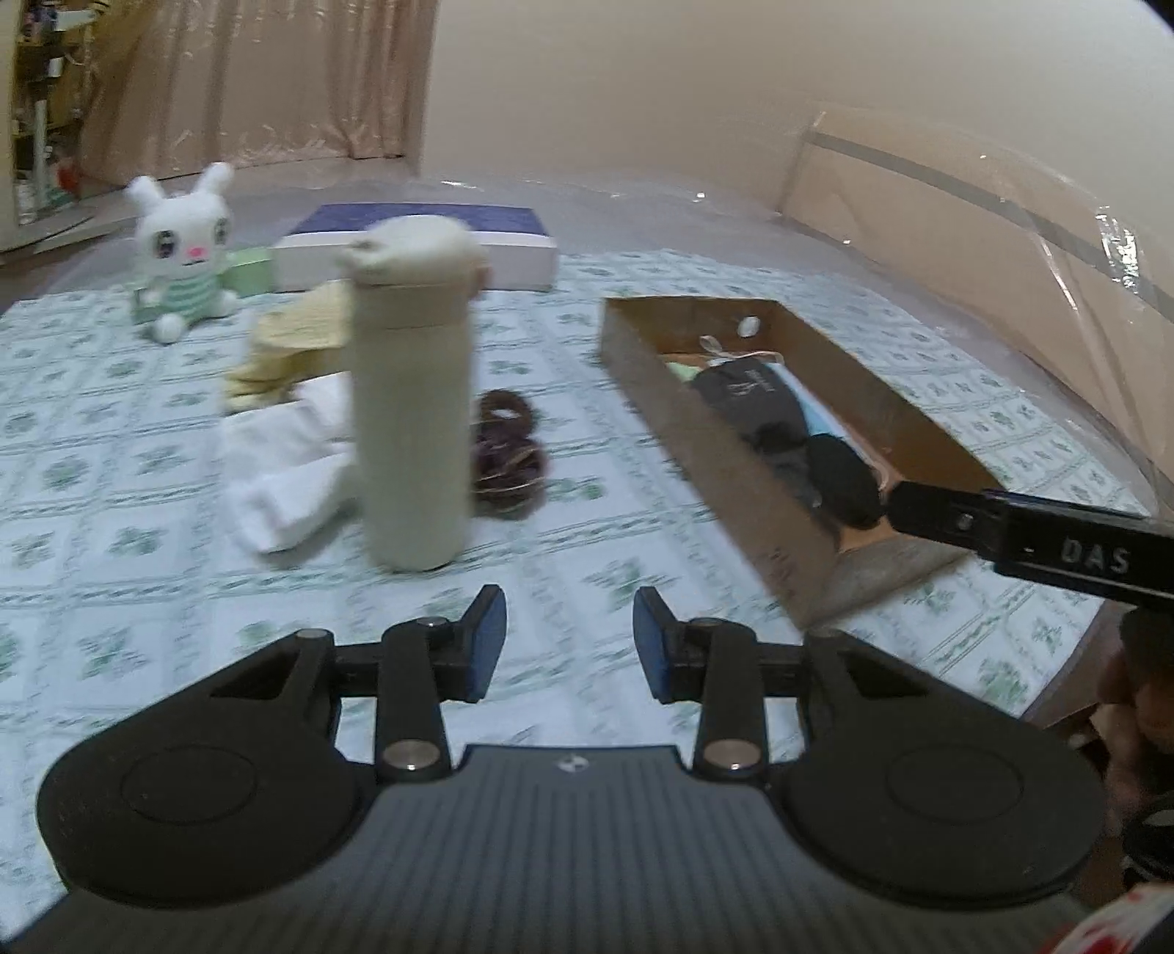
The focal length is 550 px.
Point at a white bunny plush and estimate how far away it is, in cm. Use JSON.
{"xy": [181, 233], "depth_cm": 41.3}
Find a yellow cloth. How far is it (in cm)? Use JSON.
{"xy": [299, 339], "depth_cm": 34.4}
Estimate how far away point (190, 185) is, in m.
1.341
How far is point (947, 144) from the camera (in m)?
1.040
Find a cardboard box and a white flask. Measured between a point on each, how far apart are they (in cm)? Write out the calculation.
Cardboard box: at (821, 568), depth ≈ 26.4 cm
White flask: at (413, 273), depth ≈ 20.5 cm
Difference across the image ≈ 23.5 cm
Depth difference = 26.4 − 20.5 = 5.9 cm
Distance = √(difference across the image² + depth difference²) = √(23.5² + 5.9²) = 24.2 cm
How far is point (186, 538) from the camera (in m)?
0.273
